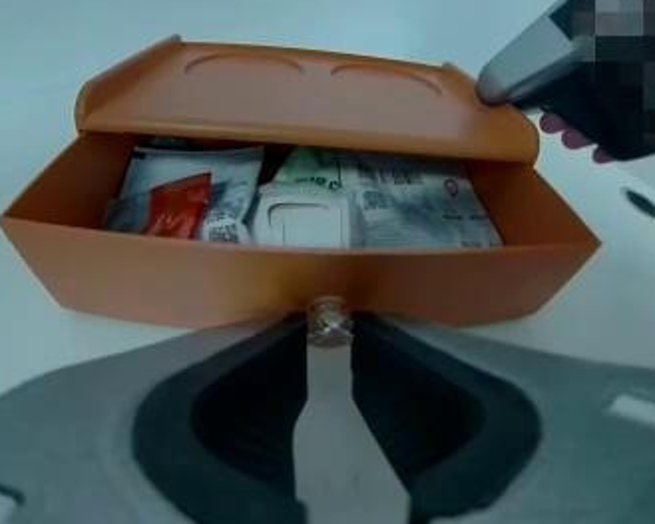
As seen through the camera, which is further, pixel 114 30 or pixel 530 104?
pixel 114 30

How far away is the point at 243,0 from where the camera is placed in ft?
1.009

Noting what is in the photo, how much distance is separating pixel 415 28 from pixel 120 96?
23.93 inches

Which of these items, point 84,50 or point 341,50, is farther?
point 341,50

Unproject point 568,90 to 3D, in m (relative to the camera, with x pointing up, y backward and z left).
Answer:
(0.083, -0.115, -0.131)

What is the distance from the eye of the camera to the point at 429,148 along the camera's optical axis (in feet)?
0.413

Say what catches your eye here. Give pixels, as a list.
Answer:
- small metal knob (327, 319)
- orange box (313, 96)
- drawer (293, 275)

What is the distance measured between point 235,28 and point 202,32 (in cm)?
5.1

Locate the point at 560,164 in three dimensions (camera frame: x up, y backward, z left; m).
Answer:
(0.113, -0.329, -0.316)

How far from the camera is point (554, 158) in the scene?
335mm

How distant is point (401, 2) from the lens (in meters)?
0.418

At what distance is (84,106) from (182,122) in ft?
0.203

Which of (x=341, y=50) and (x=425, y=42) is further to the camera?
(x=425, y=42)

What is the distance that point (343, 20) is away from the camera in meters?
0.402

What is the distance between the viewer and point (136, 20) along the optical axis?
26.3cm

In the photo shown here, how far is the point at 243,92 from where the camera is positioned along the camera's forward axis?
0.425 ft

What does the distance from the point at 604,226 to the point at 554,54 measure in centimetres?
26.7

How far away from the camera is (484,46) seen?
2.027 ft
